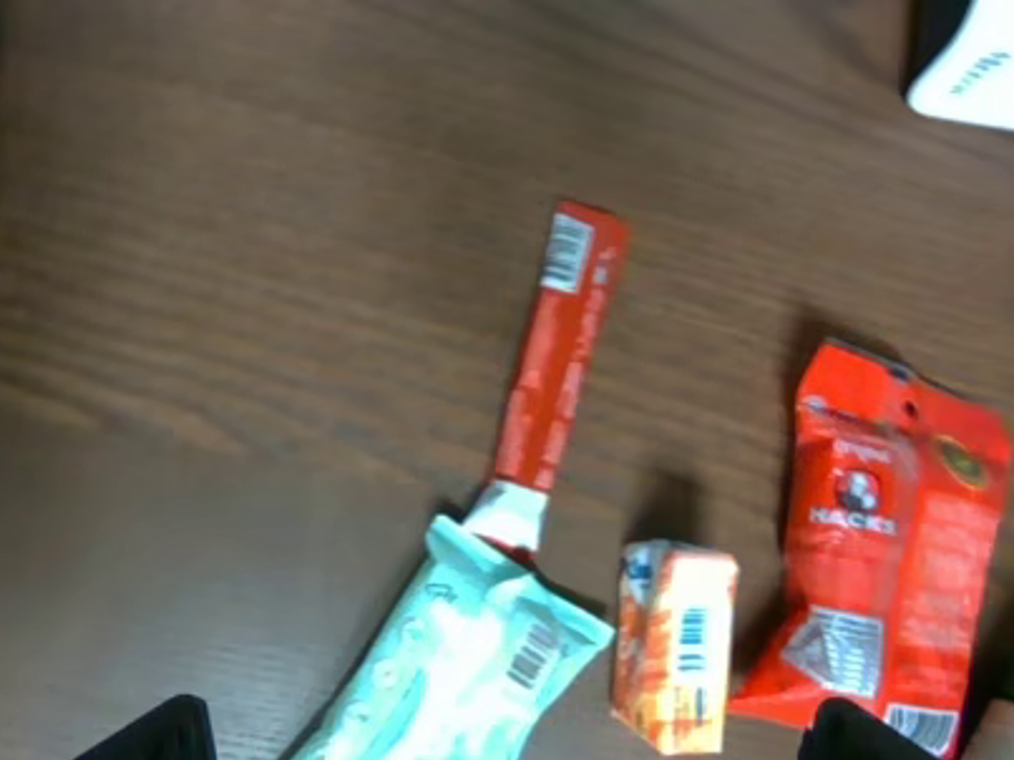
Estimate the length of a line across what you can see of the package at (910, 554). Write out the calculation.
Physical size ≈ 8.6 cm
Edges: (788, 529), (985, 570)
Apparent size = √((985 − 788)² + (570 − 529)²) = 201 px
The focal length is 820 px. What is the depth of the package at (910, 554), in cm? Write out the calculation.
Distance from the camera = focal length × physical size / apparent size = 820 × 8.6 / 201 = 35.1 cm
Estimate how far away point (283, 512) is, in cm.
33.4
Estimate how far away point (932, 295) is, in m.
0.371
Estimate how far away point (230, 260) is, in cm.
33.4
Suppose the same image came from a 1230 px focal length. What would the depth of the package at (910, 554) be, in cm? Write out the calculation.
Distance from the camera = focal length × physical size / apparent size = 1230 × 8.6 / 201 = 52.6 cm
